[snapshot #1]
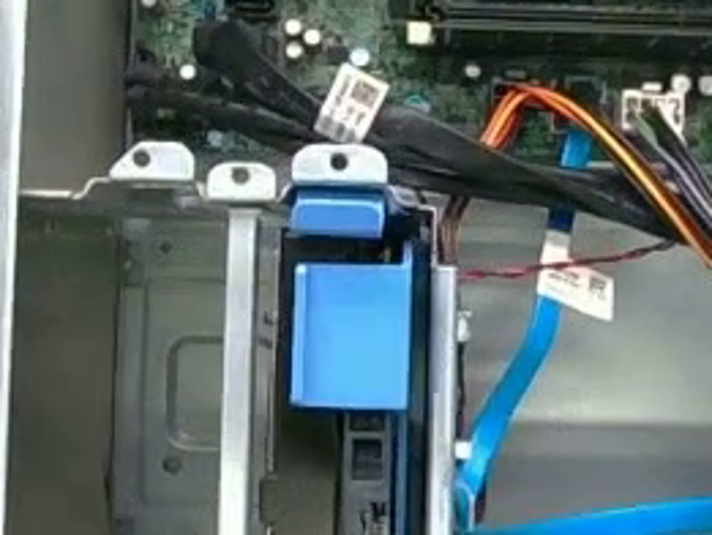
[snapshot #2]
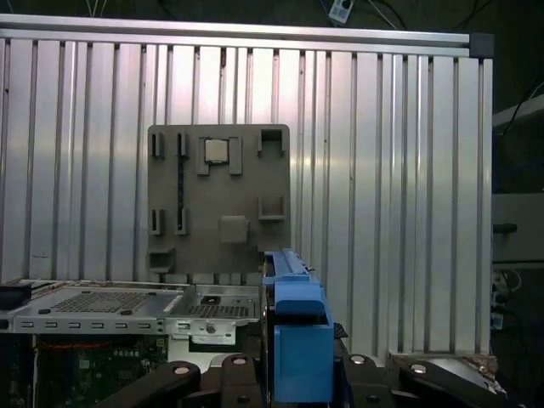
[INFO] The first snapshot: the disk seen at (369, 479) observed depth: 8.1 inches
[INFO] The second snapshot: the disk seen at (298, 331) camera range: 4.6 inches
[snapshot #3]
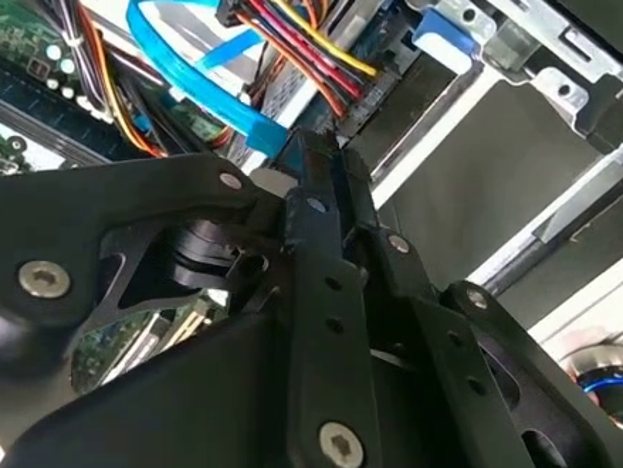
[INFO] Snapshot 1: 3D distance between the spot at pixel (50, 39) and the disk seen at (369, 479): 5.1 inches
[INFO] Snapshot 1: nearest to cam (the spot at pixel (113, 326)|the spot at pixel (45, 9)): the spot at pixel (45, 9)
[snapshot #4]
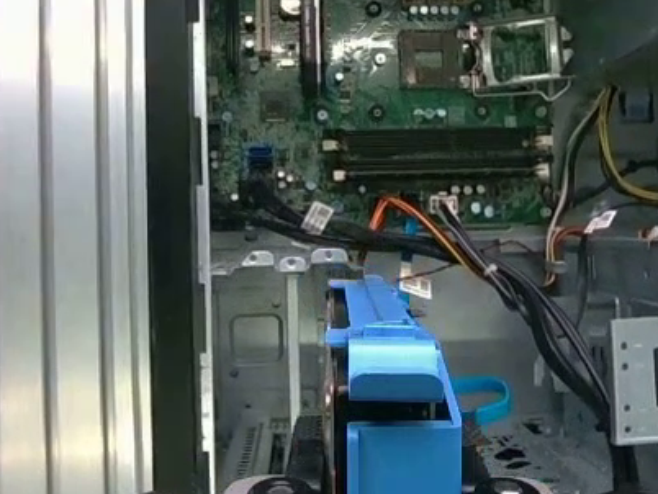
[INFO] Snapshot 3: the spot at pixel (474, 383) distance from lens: 3.6 inches
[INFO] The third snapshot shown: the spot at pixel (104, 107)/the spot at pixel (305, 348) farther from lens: the spot at pixel (104, 107)
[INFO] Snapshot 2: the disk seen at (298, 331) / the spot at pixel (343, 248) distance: 15.8 inches
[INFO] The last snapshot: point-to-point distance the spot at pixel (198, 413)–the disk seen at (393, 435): 7.7 inches
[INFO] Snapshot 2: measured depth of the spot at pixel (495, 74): 54.6 inches
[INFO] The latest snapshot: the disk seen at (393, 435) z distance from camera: 4.7 inches
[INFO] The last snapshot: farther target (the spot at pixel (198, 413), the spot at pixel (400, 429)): the spot at pixel (198, 413)
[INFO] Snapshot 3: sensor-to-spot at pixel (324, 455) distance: 2.6 inches
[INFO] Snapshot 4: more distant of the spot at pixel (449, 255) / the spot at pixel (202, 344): the spot at pixel (449, 255)
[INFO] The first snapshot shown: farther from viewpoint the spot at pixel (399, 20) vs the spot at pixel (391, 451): the spot at pixel (399, 20)
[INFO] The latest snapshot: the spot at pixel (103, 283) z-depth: 18.2 inches
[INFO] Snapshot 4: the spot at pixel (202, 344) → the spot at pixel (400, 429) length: 7.5 inches
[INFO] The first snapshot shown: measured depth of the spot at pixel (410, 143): 10.7 inches
